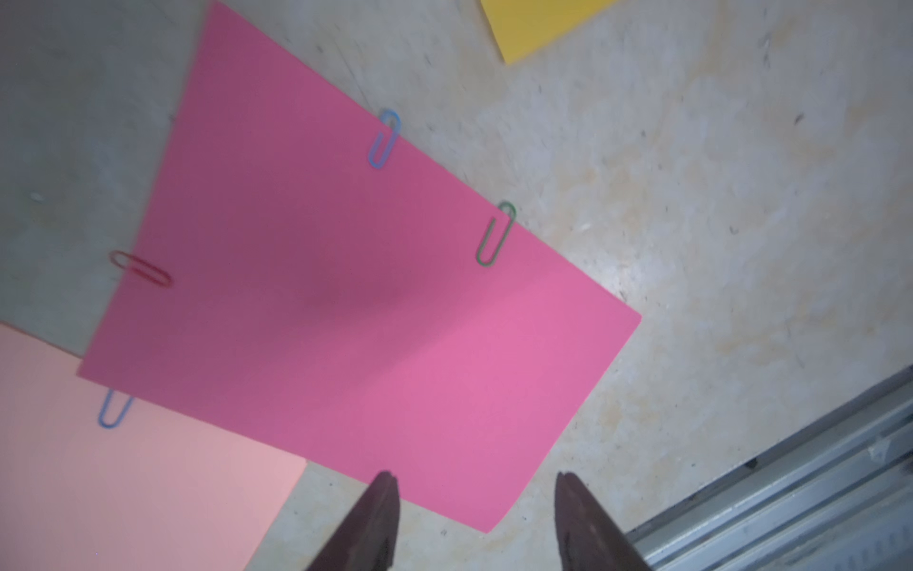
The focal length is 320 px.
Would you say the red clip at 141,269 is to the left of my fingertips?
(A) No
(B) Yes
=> (B) Yes
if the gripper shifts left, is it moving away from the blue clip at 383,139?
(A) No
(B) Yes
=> (A) No
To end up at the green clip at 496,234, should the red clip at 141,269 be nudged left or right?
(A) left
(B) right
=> (B) right
